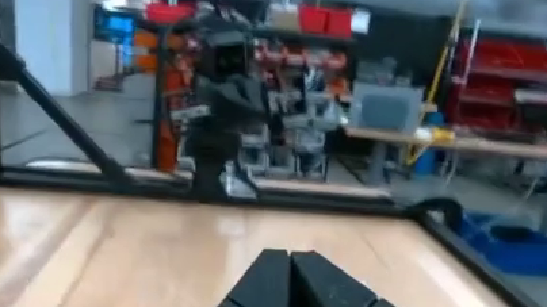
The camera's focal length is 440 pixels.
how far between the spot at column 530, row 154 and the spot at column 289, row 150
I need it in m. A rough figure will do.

about 1.2 m

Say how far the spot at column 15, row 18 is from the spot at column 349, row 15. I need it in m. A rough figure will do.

about 3.7 m

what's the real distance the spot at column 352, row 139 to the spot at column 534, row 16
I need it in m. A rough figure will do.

about 3.2 m

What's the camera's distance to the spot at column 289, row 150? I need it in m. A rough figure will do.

about 2.2 m

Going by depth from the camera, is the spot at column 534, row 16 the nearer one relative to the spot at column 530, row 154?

no

